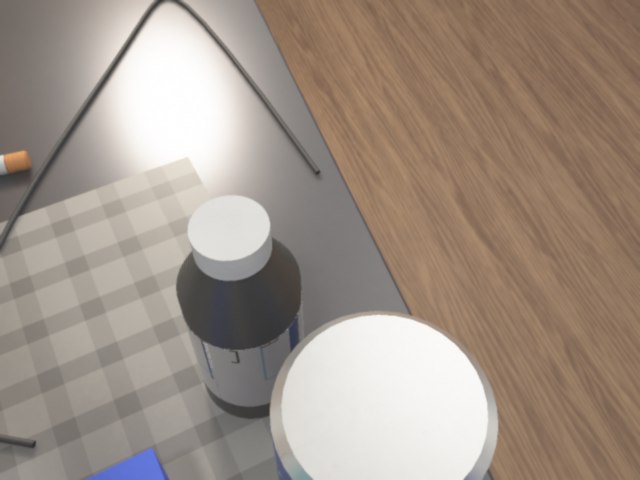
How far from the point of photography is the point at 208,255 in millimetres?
255

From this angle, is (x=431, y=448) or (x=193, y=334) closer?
(x=431, y=448)

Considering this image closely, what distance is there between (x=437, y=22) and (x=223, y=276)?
140.3 centimetres

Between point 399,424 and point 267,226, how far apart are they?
0.085m

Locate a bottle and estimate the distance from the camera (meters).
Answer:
(239, 303), 0.271 meters

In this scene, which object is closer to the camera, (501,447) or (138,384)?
(138,384)

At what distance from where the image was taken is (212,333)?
0.279 meters

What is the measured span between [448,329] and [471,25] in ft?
2.459

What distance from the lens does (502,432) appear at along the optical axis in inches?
39.76

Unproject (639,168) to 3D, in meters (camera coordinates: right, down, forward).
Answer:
(0.577, -0.129, 1.299)

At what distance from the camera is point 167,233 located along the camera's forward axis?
409 mm

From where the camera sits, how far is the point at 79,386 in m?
0.354

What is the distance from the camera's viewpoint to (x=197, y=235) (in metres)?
0.261

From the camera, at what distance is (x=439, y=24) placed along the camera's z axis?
60.79 inches

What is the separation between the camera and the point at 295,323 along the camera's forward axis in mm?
298

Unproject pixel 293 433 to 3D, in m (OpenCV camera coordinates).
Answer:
(-0.008, 0.061, 0.226)

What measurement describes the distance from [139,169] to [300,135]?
0.102 metres

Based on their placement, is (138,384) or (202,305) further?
(138,384)
